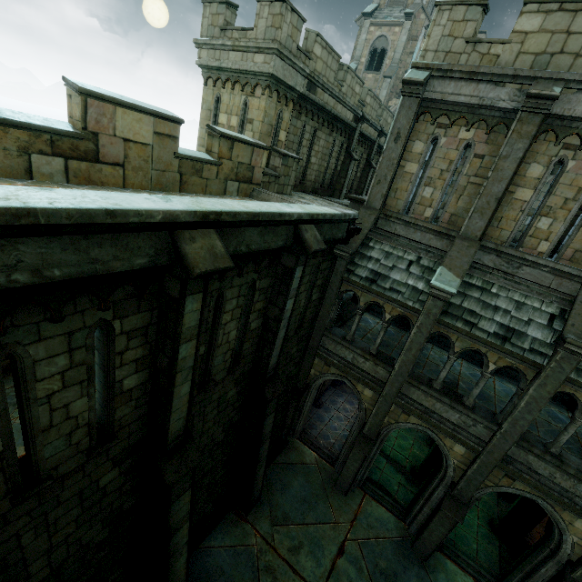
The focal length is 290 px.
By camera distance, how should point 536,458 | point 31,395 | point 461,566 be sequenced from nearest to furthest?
1. point 31,395
2. point 536,458
3. point 461,566

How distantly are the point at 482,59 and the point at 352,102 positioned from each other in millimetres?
8345

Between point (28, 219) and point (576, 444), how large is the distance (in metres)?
15.7

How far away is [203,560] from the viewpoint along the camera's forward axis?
8.80m

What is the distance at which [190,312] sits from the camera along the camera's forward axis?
4.71 m

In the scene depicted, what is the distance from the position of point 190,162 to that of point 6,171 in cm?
392

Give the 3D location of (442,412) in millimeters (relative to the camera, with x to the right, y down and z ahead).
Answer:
(4874, 3908, 9367)

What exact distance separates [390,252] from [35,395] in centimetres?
951

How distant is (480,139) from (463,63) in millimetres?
2098

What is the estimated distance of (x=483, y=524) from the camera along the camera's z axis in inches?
481

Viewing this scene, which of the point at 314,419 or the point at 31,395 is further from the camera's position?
the point at 314,419

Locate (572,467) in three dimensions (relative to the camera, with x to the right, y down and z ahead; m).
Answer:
(7.45, 4.68, 7.70)

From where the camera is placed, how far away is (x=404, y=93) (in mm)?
8828

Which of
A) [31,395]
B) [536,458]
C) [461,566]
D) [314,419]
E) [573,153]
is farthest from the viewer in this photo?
[314,419]

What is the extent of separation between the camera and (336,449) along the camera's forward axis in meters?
13.7

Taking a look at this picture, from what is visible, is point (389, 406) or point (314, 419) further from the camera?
point (314, 419)

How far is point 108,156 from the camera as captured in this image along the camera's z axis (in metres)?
6.37

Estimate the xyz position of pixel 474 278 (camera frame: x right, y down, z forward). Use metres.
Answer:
(5.58, -0.37, 8.87)

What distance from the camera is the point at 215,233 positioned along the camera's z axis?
4.54 m

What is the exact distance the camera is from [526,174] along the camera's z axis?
8.01 m

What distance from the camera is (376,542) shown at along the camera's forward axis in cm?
1044

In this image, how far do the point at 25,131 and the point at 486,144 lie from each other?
429 inches

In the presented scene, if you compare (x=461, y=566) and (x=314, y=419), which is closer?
(x=461, y=566)
